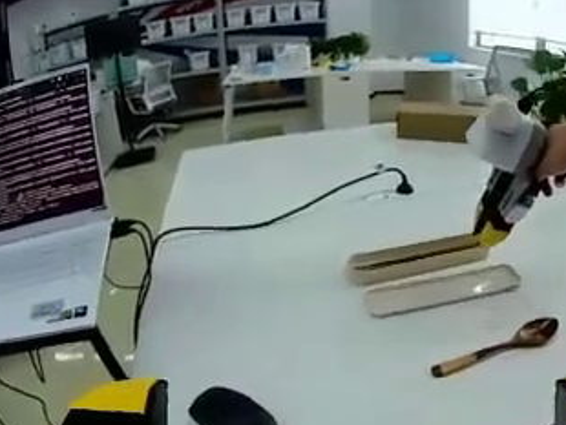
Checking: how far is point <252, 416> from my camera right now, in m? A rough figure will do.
0.36 m

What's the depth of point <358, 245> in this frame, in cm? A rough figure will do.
66 cm

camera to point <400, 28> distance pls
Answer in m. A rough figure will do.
4.93 m

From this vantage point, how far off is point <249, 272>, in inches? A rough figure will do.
25 in

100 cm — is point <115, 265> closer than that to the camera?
no

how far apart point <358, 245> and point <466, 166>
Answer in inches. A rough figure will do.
18 in

